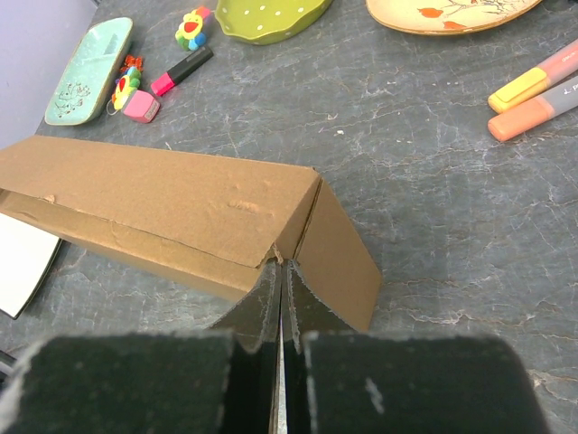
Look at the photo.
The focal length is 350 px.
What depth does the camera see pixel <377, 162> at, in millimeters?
353 mm.

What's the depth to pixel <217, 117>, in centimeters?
46.8 cm.

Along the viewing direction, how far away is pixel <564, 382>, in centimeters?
24.0 cm.

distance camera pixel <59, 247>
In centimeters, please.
49.3 cm.

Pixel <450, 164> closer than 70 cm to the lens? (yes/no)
Yes.

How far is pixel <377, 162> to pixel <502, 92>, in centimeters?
12.3 cm.

